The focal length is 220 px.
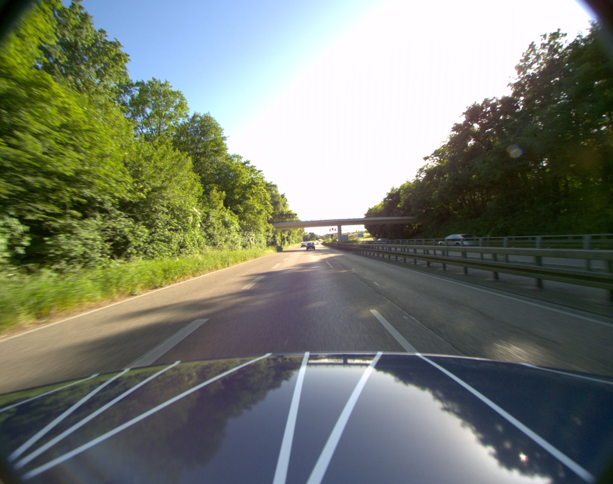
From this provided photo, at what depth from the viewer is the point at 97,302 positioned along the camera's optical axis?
5954mm

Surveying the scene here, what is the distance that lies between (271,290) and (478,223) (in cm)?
3392

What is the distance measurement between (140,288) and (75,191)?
13.3 feet

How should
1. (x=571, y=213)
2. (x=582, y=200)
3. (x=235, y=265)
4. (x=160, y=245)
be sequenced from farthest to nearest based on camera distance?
(x=582, y=200), (x=571, y=213), (x=235, y=265), (x=160, y=245)

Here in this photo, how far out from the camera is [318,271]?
12.0m

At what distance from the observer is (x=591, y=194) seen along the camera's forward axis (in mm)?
18090

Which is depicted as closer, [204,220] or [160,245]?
[160,245]

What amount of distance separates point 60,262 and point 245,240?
19478 mm

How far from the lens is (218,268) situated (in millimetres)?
13344

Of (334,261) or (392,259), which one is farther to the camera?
(334,261)

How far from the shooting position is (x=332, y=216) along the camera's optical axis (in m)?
48.0

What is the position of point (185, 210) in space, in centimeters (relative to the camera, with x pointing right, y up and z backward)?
(-886, 246, -1557)

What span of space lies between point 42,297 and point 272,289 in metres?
5.61

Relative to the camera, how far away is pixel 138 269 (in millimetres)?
8089

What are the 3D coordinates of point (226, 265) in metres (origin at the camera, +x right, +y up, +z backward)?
(-5.43, -1.40, -14.41)

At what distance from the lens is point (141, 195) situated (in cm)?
1156

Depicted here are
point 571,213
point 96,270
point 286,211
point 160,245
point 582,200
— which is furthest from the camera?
point 286,211

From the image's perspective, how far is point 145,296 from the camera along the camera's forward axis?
291 inches

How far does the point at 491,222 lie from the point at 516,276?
28.5 meters

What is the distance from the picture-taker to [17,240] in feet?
25.9

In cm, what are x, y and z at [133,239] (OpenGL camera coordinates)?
(-863, 24, -1063)

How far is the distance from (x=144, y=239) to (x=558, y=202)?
34.7 m

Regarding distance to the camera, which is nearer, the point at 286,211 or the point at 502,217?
the point at 502,217
